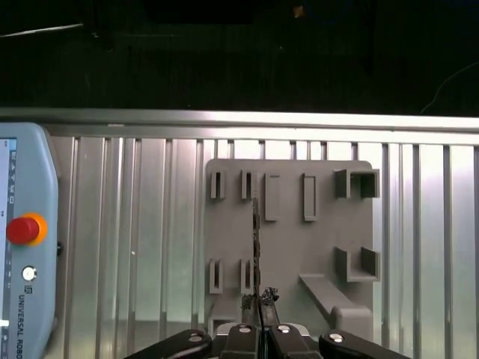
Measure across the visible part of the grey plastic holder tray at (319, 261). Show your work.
Actual size ~ 19.7 cm
Edge pixels: (205, 247), (371, 249)
Size in the image = sqrt((371 - 205)**2 + (249 - 247)**2) = 166 px
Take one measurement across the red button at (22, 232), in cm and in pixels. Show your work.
Actual size ~ 2.9 cm
Edge pixels: (22, 217), (22, 244)
Size in the image = 244 - 217 = 27 px
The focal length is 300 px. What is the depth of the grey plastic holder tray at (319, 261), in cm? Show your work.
Depth = focal length * actual size / size in the image = 300 * 19.7 / 166 = 35.6 cm
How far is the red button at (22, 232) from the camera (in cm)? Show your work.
Depth = focal length * actual size / size in the image = 300 * 2.9 / 27 = 32.2 cm
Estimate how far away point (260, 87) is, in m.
1.16
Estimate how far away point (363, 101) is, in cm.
116.3
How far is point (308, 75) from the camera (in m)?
1.17
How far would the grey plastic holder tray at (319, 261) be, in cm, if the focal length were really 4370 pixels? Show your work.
Depth = focal length * actual size / size in the image = 4370 * 19.7 / 166 = 518.6 cm
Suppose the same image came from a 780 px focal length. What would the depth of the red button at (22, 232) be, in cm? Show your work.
Depth = focal length * actual size / size in the image = 780 * 2.9 / 27 = 83.8 cm
